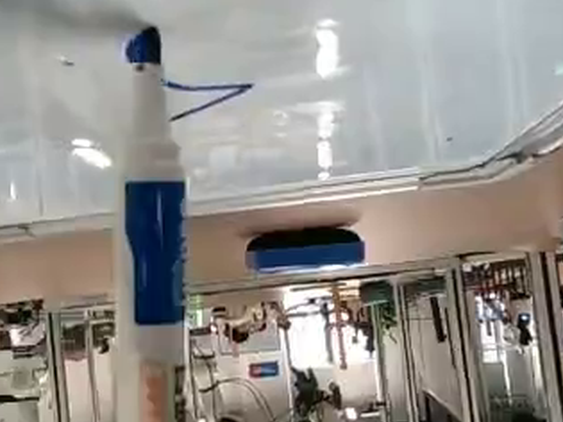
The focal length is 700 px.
Is the marker at (154, 245) in excess of 7 cm from the lens? Answer yes or no.
yes

What is the depth value of the point at (54, 25)? Answer in a sentence.
The camera sees the point at (54, 25) at a depth of 13.8 cm.

For my depth test, please say which of the point at (134, 142) and the point at (549, 106) is the farther object. Answer in a sentence.
Between the point at (134, 142) and the point at (549, 106), the object deeper in the scene is the point at (549, 106).

Now determine: the point at (542, 346) or the point at (59, 58), which is farther from the camera? Answer in a sentence.
Of the point at (542, 346) and the point at (59, 58), the one farther from the camera is the point at (542, 346).

Which is at a greater distance from the camera, the point at (36, 79) or the point at (174, 410)? Answer in a sentence.
In terms of distance to the camera, between the point at (36, 79) and the point at (174, 410) the larger belongs to the point at (36, 79).

